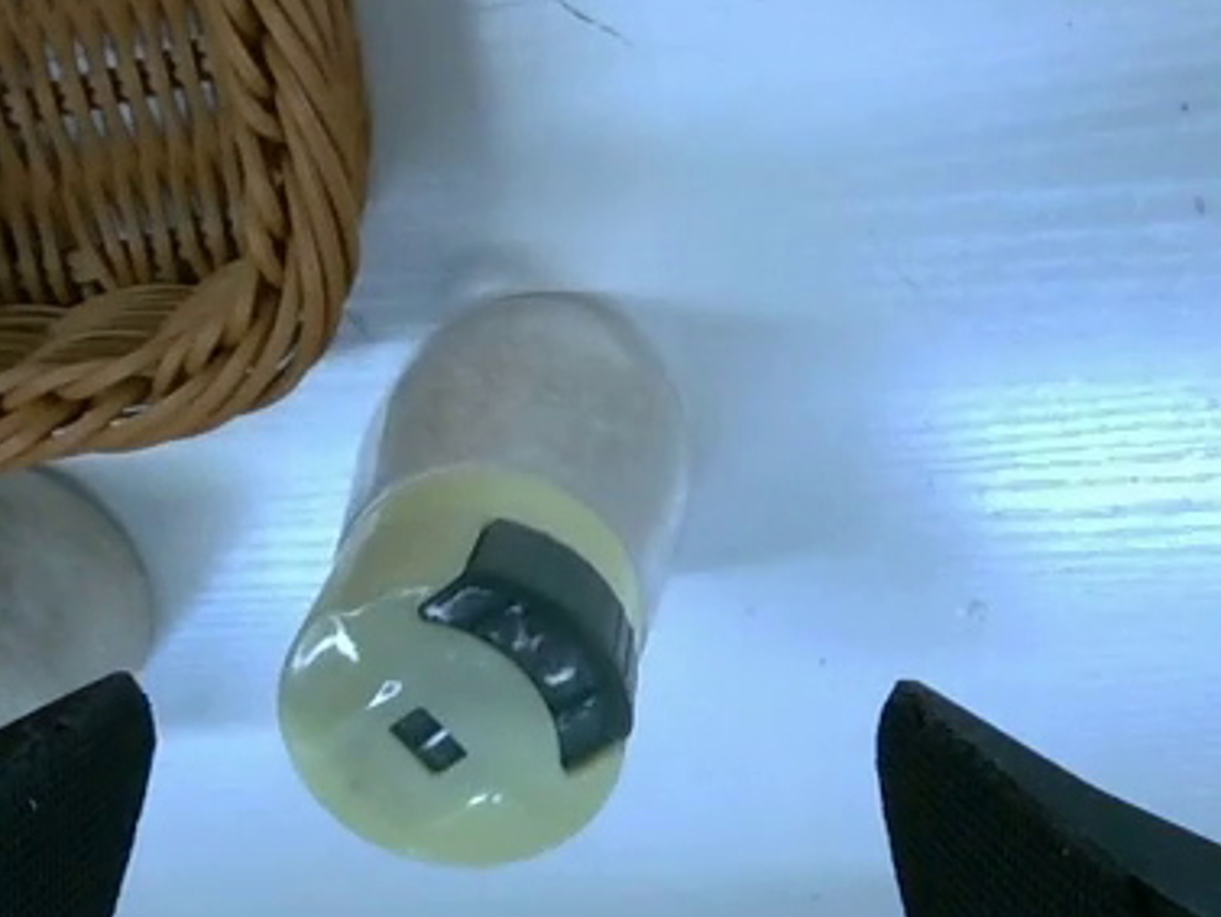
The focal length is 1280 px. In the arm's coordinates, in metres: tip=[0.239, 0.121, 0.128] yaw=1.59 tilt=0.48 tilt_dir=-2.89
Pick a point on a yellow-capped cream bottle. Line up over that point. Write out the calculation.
Yellow-capped cream bottle: at (467, 601)
Where the gripper would land: (525, 655)
Offset right in the picture ~ -0.007 m
Offset up in the picture ~ 0.007 m
Picture right, in the arm's axes = (cos(yaw), sin(yaw)) = (cos(1.59), sin(1.59)) = (-0.019, 1.000)
Picture up, in the arm's axes = (-sin(yaw), cos(yaw)) = (-1.000, -0.019)
Move = offset right * picture right + offset up * picture up = -0.007 * (-0.019, 1.000) + 0.007 * (-1.000, -0.019) = (-0.007, -0.007) m
Goal = tip + move = (0.239, 0.121) + (-0.007, -0.007) = (0.232, 0.114) m
Length of the move = sqrt((-0.007)**2 + (-0.007)**2) = 0.010 m
Lined up to begin with (within 0.02 m)? 0.010 < 0.02, so yes
